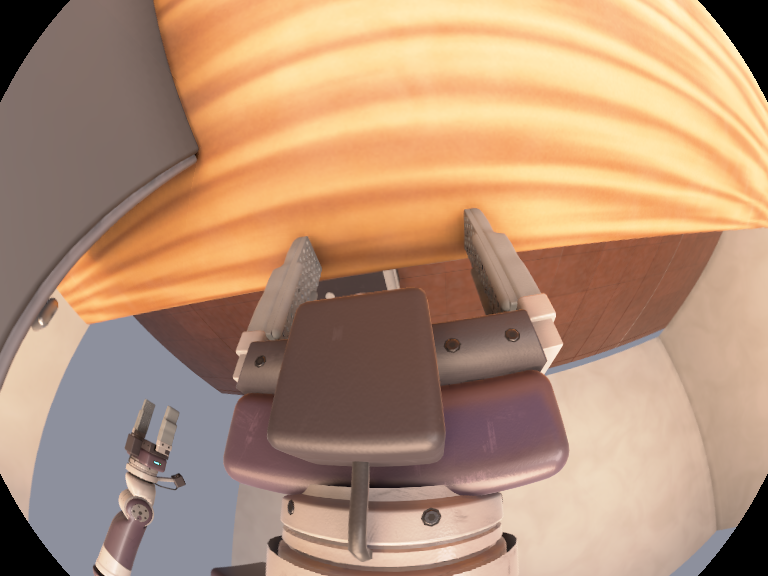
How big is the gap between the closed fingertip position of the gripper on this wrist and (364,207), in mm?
26

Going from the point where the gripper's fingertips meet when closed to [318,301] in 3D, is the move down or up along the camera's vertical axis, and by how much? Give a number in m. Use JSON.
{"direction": "down", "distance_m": 0.033}

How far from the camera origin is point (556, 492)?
1.23 meters

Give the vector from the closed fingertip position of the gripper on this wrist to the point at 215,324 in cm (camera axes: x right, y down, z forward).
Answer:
(-109.7, 26.7, 125.6)

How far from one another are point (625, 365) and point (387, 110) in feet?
10.17

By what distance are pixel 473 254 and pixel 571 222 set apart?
0.279ft

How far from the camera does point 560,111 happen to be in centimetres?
9.2

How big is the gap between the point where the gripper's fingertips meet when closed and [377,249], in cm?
1.0

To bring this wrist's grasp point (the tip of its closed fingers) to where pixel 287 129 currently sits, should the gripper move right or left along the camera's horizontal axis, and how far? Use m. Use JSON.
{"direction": "left", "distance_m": 0.051}

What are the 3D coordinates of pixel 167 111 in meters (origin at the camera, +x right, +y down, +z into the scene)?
(-0.111, -0.090, 0.075)

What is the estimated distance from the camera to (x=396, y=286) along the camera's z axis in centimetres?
86.6

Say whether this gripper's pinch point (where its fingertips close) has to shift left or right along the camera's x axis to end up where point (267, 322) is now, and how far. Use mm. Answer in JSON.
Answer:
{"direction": "left", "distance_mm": 53}

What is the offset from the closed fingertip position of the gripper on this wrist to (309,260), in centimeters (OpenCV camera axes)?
(-4.7, 1.3, -0.6)

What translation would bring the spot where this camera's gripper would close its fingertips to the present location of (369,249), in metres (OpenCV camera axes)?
(-0.011, 0.005, 0.005)

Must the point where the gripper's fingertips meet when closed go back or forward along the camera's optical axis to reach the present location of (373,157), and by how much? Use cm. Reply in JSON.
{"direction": "back", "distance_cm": 3.6}

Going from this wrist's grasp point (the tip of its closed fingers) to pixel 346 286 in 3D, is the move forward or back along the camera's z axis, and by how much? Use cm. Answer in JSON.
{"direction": "forward", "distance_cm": 68.2}

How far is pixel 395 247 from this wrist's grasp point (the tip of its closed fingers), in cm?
0.8

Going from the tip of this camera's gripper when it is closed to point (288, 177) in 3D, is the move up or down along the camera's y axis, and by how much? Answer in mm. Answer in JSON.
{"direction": "up", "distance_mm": 31}

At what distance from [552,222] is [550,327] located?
10.4cm

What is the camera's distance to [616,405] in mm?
1512
